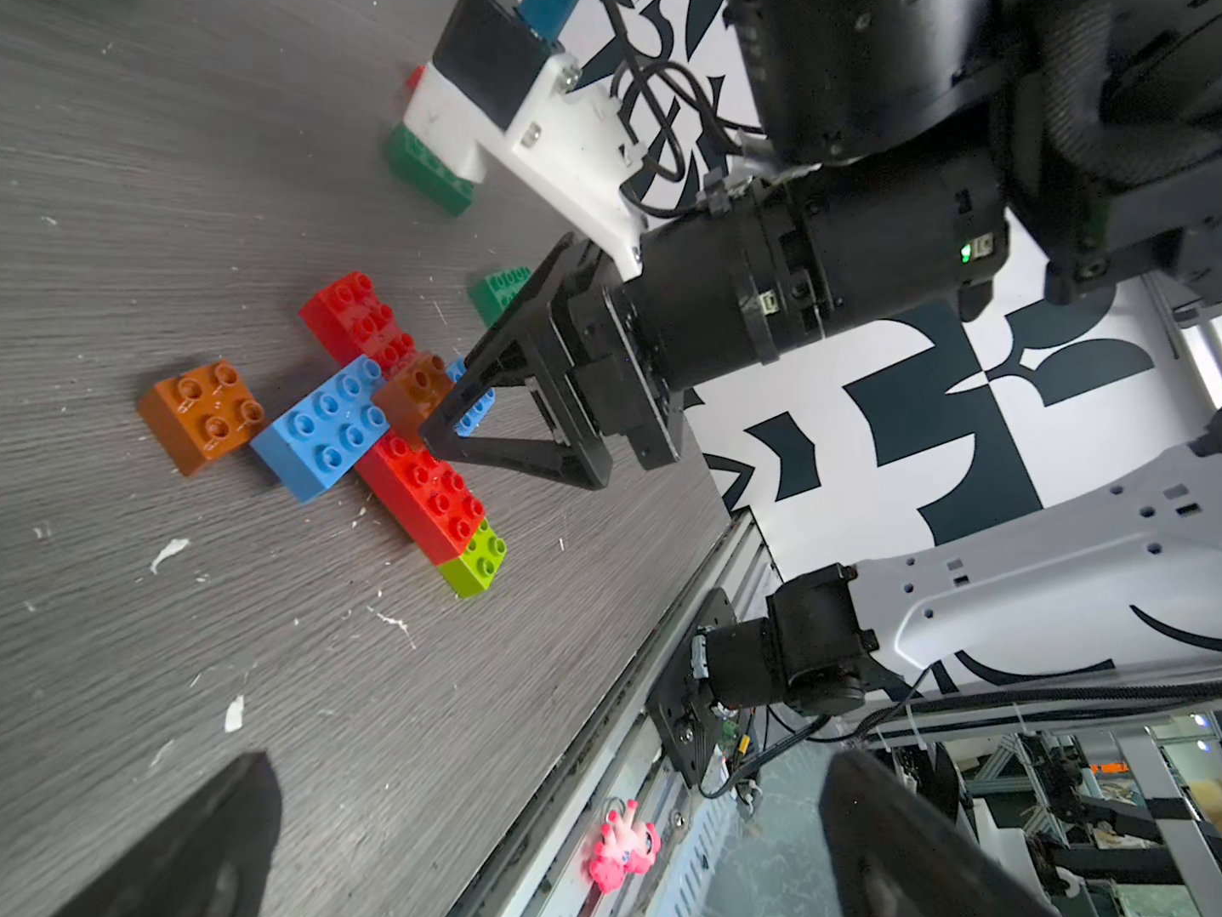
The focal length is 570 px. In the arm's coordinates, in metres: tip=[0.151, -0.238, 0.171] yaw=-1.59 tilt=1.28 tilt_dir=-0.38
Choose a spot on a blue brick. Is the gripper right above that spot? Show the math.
Blue brick: at (334, 425)
Spot straight below the gripper: (155, 847)
Error right in the image ≈ 0.003 m
Error up in the image ≈ 0.141 m
Image right, in the arm's axes = (cos(yaw), sin(yaw)) = (cos(-1.59), sin(-1.59)) = (-0.019, -1.000)
Image up, in the arm's axes = (-sin(yaw), cos(yaw)) = (1.000, -0.019)
Move = error right * image right + error up * image up = 0.003 * (-0.019, -1.000) + 0.141 * (1.000, -0.019) = (0.141, -0.006) m
New position = tip + move = (0.151, -0.238) + (0.141, -0.006) = (0.292, -0.244) m
Length of the move = sqrt(0.141^2 + (-0.006)^2) = 0.141 m
Lined up (within 0.02 m)? 0.141 >= 0.02, so no
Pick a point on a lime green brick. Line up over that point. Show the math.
Lime green brick: at (470, 571)
Spot straight below the gripper: (155, 847)
Error right in the image ≈ 0.099 m
Error up in the image ≈ 0.118 m
Image right, in the arm's axes = (cos(yaw), sin(yaw)) = (cos(-1.59), sin(-1.59)) = (-0.019, -1.000)
Image up, in the arm's axes = (-sin(yaw), cos(yaw)) = (1.000, -0.019)
Move = error right * image right + error up * image up = 0.099 * (-0.019, -1.000) + 0.118 * (1.000, -0.019) = (0.116, -0.101) m
New position = tip + move = (0.151, -0.238) + (0.116, -0.101) = (0.267, -0.339) m
Length of the move = sqrt(0.116^2 + (-0.101)^2) = 0.154 m
Already lined up (within 0.02 m)? 0.154 >= 0.02, so no
